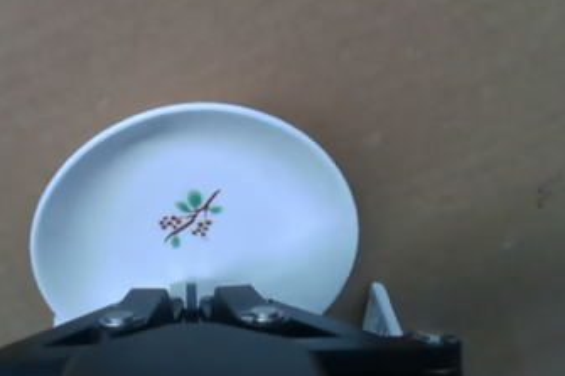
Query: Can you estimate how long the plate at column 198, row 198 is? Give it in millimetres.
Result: 93
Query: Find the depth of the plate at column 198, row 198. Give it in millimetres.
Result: 229
